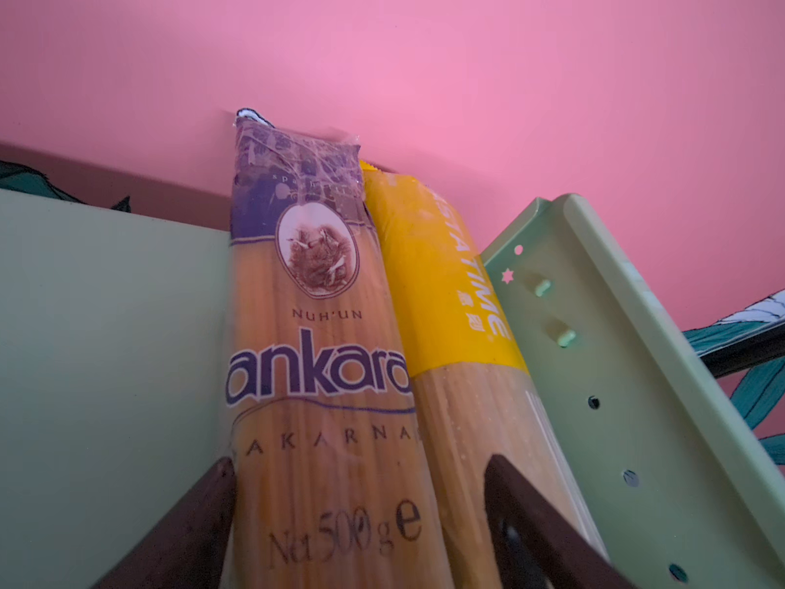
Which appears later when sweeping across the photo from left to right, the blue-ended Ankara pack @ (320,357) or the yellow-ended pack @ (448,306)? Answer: The yellow-ended pack
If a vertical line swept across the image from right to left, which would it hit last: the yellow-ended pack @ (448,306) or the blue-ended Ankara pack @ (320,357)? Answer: The blue-ended Ankara pack
